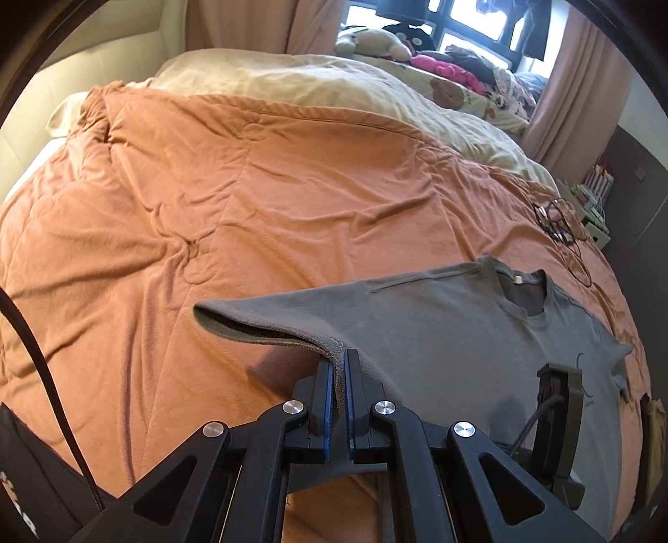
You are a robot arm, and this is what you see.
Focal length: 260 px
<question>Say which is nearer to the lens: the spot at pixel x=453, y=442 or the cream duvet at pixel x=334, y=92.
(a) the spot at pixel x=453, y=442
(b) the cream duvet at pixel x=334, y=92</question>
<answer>(a) the spot at pixel x=453, y=442</answer>
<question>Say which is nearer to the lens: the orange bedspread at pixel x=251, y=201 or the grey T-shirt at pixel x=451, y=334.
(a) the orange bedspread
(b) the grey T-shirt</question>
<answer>(b) the grey T-shirt</answer>
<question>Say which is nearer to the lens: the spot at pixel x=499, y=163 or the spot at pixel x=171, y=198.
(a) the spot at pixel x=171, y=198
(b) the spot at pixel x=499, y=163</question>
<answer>(a) the spot at pixel x=171, y=198</answer>
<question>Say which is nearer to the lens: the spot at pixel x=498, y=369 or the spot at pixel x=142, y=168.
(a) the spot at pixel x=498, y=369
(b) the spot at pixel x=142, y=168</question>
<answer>(a) the spot at pixel x=498, y=369</answer>
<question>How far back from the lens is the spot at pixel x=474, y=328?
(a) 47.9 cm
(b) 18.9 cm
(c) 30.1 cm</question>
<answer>(c) 30.1 cm</answer>
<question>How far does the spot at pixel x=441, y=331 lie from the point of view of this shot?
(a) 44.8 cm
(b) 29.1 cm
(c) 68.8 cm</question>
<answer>(b) 29.1 cm</answer>
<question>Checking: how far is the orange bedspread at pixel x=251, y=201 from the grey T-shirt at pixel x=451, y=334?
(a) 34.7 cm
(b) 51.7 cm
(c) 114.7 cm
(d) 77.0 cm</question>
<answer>(a) 34.7 cm</answer>
